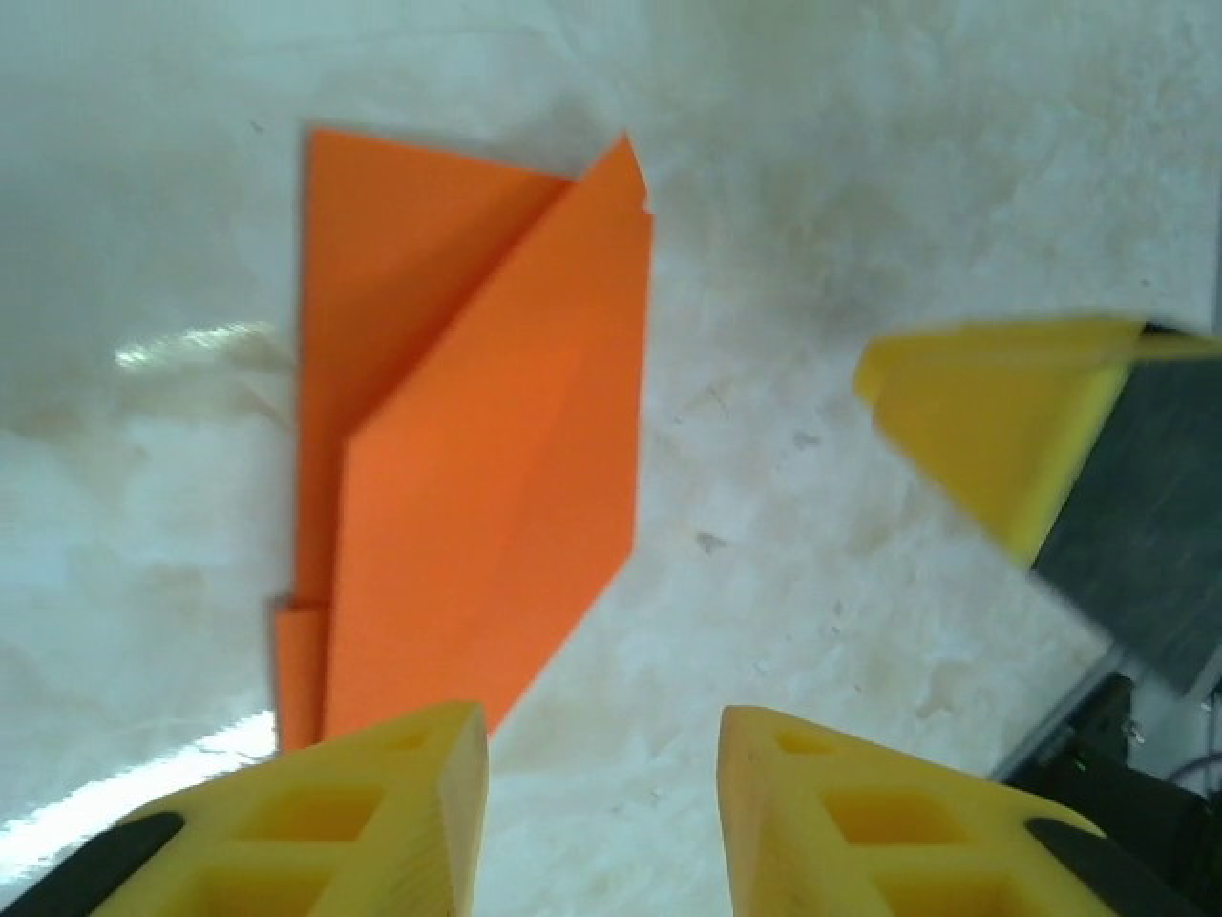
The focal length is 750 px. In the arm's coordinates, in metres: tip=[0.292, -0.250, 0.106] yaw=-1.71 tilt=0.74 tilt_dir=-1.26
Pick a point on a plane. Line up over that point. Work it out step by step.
Plane: pixel (480, 461)
Spot straight below the gripper: (339, 570)
Error right in the picture ≈ 0.035 m
Error up in the picture ≈ 0.021 m
Picture right, in the arm's axes = (cos(yaw), sin(yaw)) = (cos(-1.71), sin(-1.71)) = (-0.139, -0.990)
Picture up, in the arm's axes = (-sin(yaw), cos(yaw)) = (0.990, -0.139)
Move = error right × picture right + error up × picture up = 0.035 × (-0.139, -0.990) + 0.021 × (0.990, -0.139) = (0.016, -0.038) m
Target = tip + move = (0.292, -0.250) + (0.016, -0.038) = (0.308, -0.288) m
Distance to move = √(0.016² + (-0.038)²) = 0.041 m
Lined up already (within 0.02 m)? 0.041 ≥ 0.02, so no
